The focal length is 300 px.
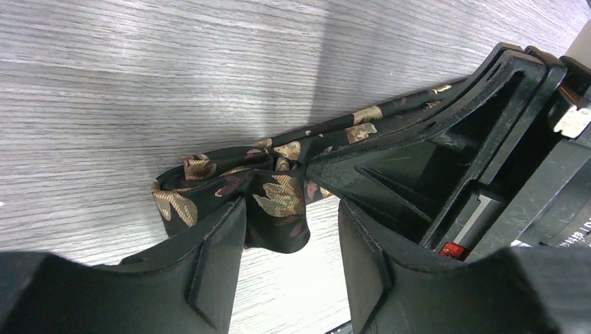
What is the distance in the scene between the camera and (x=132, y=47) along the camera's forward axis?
0.122 m

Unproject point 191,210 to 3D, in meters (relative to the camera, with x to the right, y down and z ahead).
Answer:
(-0.045, 0.018, 0.130)

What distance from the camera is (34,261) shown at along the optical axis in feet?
0.110

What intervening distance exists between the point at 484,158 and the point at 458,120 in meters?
0.018

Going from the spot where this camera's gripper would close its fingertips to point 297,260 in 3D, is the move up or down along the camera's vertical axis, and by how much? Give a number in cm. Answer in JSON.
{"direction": "down", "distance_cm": 5.3}

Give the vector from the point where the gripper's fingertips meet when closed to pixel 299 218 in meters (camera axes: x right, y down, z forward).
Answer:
(0.004, 0.007, 0.000)

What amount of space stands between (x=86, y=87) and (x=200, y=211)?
0.219ft

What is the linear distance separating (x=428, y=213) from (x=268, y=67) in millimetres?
110

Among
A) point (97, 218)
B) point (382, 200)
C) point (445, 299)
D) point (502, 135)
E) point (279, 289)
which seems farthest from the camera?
point (279, 289)

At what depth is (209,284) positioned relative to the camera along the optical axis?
0.085 metres

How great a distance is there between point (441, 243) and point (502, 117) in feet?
0.200

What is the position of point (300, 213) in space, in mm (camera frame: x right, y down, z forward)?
(3, 22, 150)

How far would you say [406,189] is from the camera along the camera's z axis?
0.155m

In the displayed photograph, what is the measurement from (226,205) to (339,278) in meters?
0.186

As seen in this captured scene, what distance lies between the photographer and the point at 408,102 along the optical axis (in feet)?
0.753

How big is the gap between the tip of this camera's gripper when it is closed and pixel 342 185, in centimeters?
3.9

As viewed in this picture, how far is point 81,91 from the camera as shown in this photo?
11.7 cm

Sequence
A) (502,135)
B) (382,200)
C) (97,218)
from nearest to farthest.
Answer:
(502,135) < (97,218) < (382,200)

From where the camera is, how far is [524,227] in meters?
0.117

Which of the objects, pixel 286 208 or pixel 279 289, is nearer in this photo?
pixel 286 208

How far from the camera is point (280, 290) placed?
233 mm

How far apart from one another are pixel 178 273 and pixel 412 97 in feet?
0.714

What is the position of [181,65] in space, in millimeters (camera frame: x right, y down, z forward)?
(-51, -47, 135)

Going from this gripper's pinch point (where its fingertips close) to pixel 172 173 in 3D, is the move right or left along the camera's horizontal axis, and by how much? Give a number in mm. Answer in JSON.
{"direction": "left", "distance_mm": 57}

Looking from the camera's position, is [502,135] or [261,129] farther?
[261,129]

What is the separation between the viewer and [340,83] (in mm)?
192

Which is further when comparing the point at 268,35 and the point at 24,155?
the point at 268,35
